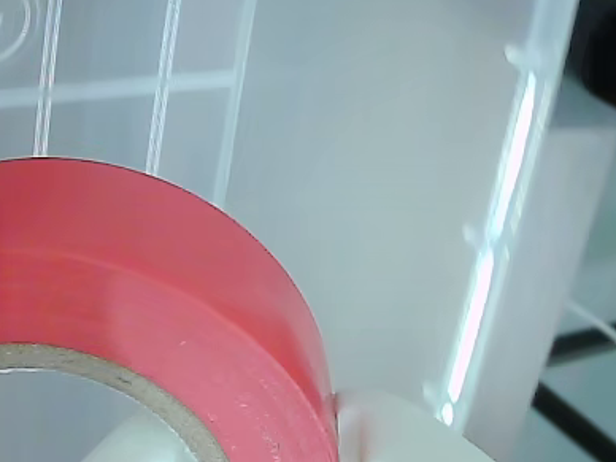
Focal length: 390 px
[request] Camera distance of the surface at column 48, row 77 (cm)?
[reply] approx. 21 centimetres
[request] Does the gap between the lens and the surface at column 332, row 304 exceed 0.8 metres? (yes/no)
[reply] no
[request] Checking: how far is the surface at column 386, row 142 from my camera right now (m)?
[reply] approx. 0.28 metres
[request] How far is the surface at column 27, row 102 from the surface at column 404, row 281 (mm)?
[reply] approx. 280 millimetres
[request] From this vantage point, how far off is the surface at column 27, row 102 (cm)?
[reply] approx. 21 centimetres
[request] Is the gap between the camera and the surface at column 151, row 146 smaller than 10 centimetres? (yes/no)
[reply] no
